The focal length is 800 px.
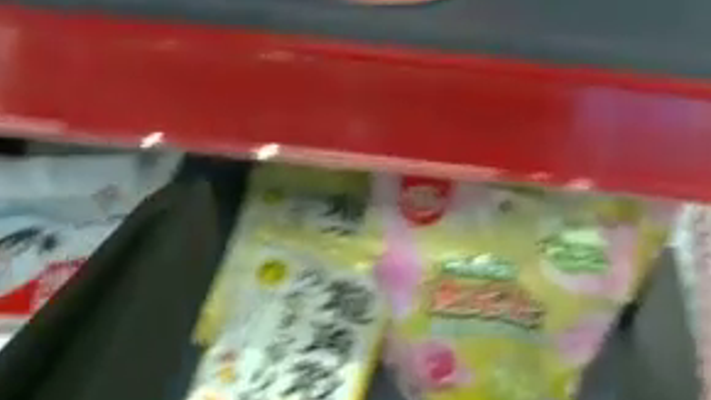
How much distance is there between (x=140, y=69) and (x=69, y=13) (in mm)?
26

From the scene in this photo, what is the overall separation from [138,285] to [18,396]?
0.019 m

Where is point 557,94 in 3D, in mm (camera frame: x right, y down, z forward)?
(61, -32, 243)

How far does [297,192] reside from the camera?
2.372 feet

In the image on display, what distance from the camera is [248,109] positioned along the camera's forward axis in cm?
26.0

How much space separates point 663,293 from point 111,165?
2.713 ft

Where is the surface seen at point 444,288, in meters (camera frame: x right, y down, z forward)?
(0.058, 0.058, 0.525)

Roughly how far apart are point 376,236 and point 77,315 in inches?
17.23

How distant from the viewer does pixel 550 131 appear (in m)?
0.248

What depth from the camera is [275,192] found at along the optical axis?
72.5cm

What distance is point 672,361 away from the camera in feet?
3.641

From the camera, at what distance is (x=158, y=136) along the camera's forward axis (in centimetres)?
26.8

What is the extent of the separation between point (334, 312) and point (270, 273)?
6.2 cm

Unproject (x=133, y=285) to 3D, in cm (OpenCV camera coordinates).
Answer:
(-2.6, 1.0, 9.9)

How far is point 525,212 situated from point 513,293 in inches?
2.11

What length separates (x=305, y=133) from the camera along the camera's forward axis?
26.0 centimetres

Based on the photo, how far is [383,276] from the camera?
54.1 centimetres

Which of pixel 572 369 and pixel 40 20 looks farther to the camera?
pixel 572 369

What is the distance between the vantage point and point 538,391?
56.0 centimetres

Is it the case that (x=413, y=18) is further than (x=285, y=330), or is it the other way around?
(x=285, y=330)
